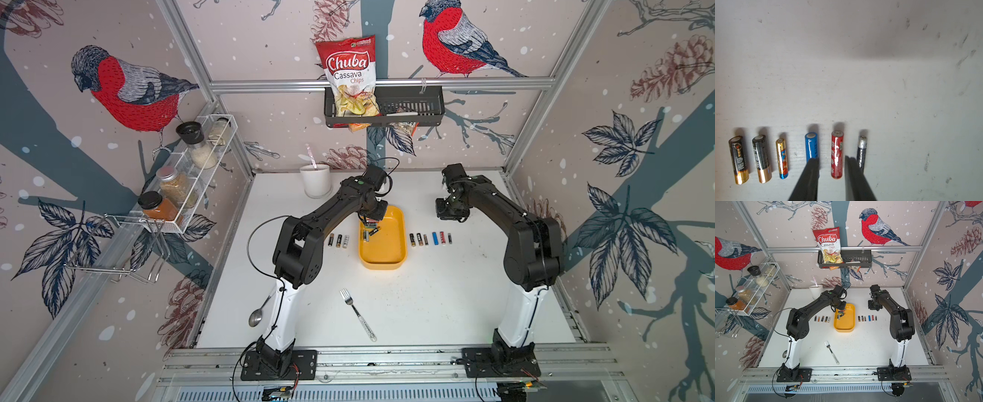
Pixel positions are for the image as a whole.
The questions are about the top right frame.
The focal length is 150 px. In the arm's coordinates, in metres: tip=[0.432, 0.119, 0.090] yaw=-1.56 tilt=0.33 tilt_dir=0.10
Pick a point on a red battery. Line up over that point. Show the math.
Red battery: at (837, 146)
Going straight down, the gripper lands at: (832, 118)
Offset right in the image ≈ 0.006 m
Offset up in the image ≈ -0.024 m
Image right, in the arm's axes = (cos(yaw), sin(yaw)) = (cos(-1.56), sin(-1.56)) = (0.011, -1.000)
Image up, in the arm's axes = (-sin(yaw), cos(yaw)) = (1.000, 0.011)
Move = offset right * image right + offset up * image up = 0.006 * (0.011, -1.000) + (-0.024) * (1.000, 0.011) = (-0.024, -0.006) m
Goal = tip + move = (0.432, 0.119) + (-0.024, -0.006) = (0.408, 0.113) m
Distance to move = sqrt((-0.024)^2 + (-0.006)^2) = 0.025 m
Lined up before the move (within 0.02 m)? 0.025 >= 0.02, so no
